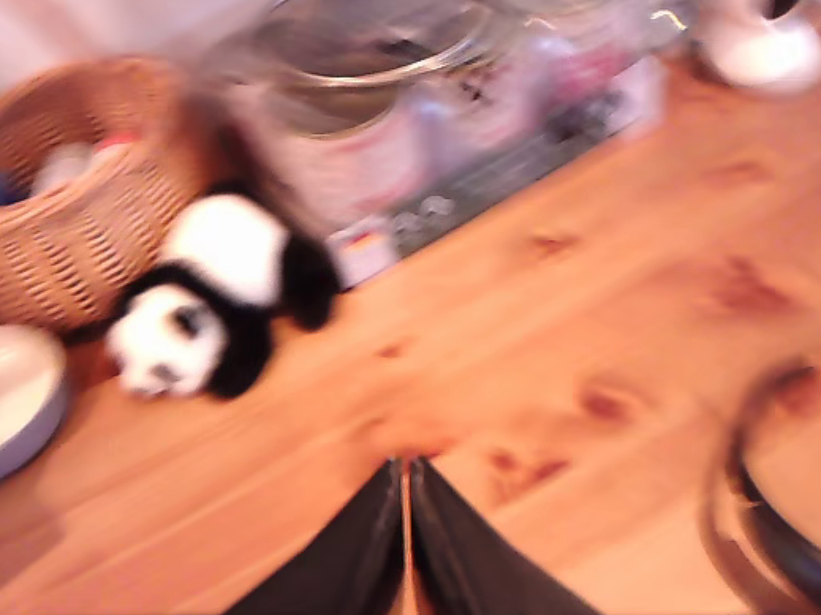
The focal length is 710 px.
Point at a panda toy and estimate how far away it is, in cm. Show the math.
Pixel: (189, 332)
Edge pixels: (150, 396), (286, 227)
Span in the image = √((286 - 150)² + (396 - 227)²) = 217 px
Actual span ≈ 14.7 cm
Distance from the camera = focal length · actual span / span in the image = 710 · 14.7 / 217 = 48.1 cm
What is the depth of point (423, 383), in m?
0.455
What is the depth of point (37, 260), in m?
0.474
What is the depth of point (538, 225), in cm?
54.1
